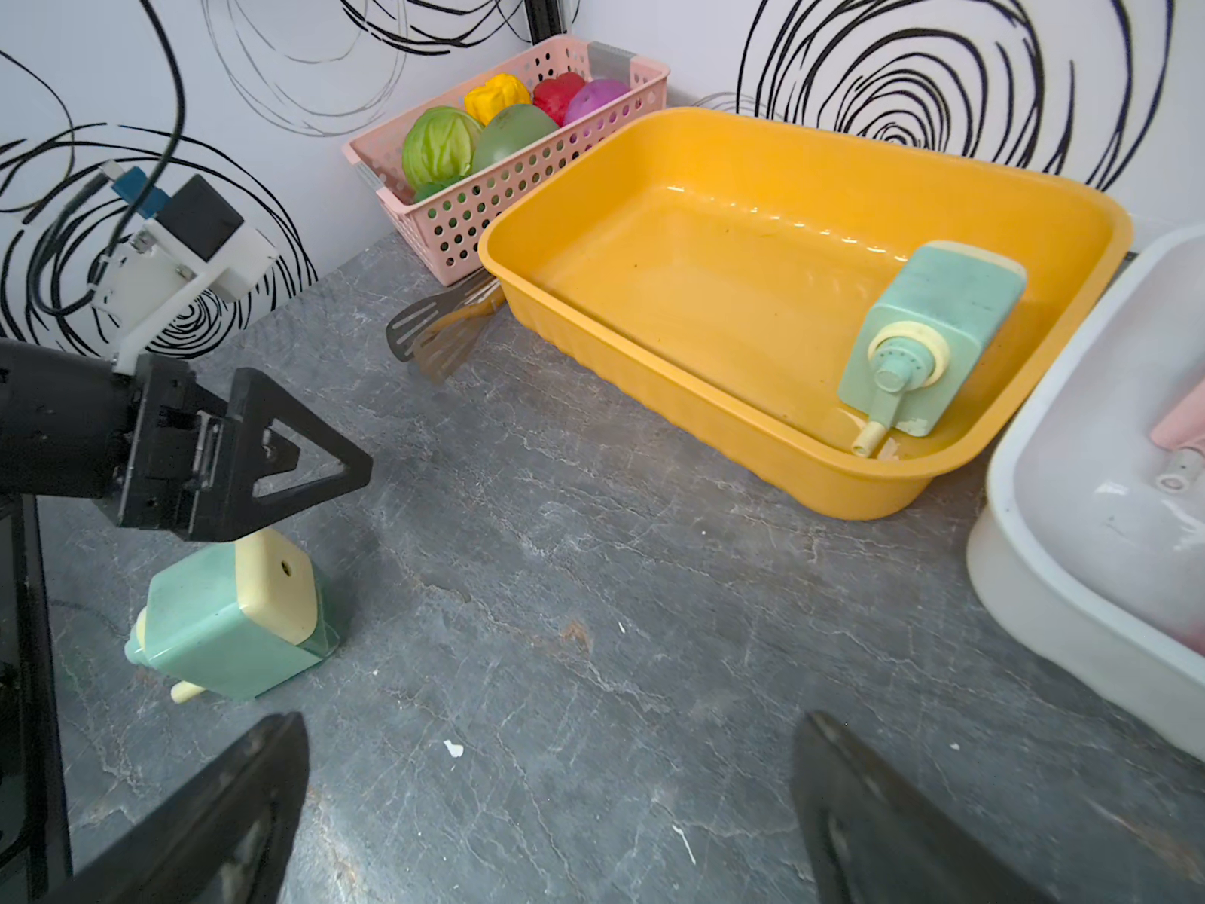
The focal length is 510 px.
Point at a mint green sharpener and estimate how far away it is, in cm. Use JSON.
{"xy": [233, 629], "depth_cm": 24.8}
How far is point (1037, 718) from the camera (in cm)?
21.8
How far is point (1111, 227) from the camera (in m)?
0.269
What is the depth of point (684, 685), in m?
0.255
